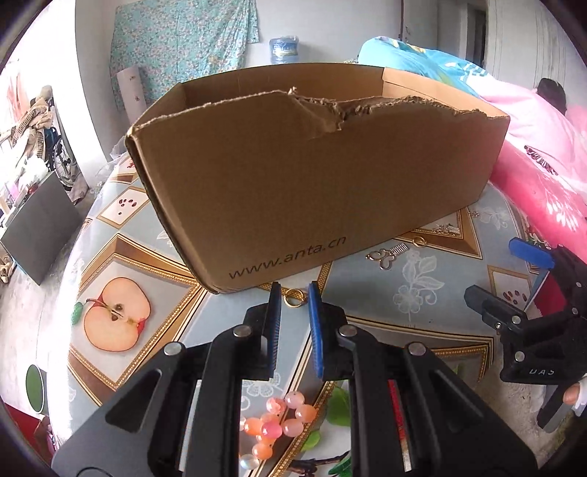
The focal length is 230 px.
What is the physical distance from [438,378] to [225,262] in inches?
4.43

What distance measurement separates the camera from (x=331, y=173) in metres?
0.100

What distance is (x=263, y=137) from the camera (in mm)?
77

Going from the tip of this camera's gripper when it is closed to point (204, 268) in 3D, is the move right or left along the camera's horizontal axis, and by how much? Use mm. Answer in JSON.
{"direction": "left", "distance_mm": 49}

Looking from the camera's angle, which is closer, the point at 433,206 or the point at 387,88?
the point at 433,206

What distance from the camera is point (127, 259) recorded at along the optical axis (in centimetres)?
15.9

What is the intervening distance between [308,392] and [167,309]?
106 mm

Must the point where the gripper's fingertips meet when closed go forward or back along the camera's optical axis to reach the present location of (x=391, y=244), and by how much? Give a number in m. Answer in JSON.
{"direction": "forward", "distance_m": 0.037}

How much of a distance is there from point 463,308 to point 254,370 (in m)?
0.147

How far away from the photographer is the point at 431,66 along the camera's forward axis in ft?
1.204

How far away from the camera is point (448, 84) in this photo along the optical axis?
37.1 centimetres

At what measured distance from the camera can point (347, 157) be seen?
0.097 metres

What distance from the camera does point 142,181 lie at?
0.071 m

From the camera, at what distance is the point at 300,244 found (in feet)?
0.428

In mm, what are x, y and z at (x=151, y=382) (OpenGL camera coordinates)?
(-47, -48, -50)

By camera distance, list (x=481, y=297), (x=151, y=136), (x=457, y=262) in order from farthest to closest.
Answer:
1. (x=457, y=262)
2. (x=481, y=297)
3. (x=151, y=136)

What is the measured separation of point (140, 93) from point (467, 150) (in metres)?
2.119

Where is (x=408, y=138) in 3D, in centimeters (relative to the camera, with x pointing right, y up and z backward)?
(5.9, 5.0, -10.0)

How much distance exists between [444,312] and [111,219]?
0.332 m

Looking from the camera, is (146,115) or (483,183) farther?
(483,183)

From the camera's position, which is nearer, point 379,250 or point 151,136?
point 151,136

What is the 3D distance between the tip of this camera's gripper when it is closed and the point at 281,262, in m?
0.020

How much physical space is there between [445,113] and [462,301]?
12.8cm

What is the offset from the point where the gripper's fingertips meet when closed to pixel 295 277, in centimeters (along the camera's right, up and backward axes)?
(0.1, 0.5, -2.0)

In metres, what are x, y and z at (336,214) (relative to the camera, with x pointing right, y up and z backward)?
(0.023, 0.011, -0.123)

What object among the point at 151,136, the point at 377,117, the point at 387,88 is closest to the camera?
the point at 151,136

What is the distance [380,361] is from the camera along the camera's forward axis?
0.199 feet
